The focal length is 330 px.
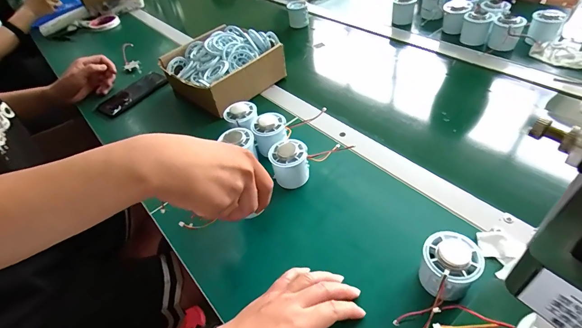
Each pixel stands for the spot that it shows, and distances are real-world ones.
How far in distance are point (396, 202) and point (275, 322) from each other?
225 mm

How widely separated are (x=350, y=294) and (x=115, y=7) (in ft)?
4.184

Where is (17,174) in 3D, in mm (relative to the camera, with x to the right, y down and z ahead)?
(-226, 8, 269)

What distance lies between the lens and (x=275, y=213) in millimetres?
471

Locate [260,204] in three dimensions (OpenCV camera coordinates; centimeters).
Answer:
(-3.5, 4.7, 37.4)

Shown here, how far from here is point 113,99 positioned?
2.431ft

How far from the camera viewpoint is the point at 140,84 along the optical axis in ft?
2.567

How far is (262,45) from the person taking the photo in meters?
0.696

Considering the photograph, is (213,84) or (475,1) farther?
(475,1)

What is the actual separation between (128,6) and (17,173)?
1.104m

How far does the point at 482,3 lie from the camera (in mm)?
732

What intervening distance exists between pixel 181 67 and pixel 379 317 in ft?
2.072

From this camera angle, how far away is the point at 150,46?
976 millimetres

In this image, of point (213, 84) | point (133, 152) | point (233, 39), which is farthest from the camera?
point (233, 39)

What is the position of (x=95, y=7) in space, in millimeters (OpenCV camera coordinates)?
(-745, -597, 1244)

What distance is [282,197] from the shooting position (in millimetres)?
476

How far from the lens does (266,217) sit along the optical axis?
47.2cm

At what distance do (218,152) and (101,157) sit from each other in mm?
100

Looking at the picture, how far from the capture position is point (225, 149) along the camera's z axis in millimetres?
327

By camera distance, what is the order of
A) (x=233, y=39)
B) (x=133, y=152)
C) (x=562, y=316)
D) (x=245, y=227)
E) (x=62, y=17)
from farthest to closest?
(x=62, y=17) → (x=233, y=39) → (x=245, y=227) → (x=133, y=152) → (x=562, y=316)

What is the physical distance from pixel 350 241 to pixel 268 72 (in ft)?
1.311

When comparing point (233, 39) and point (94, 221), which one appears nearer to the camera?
point (94, 221)

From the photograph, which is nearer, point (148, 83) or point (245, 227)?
point (245, 227)
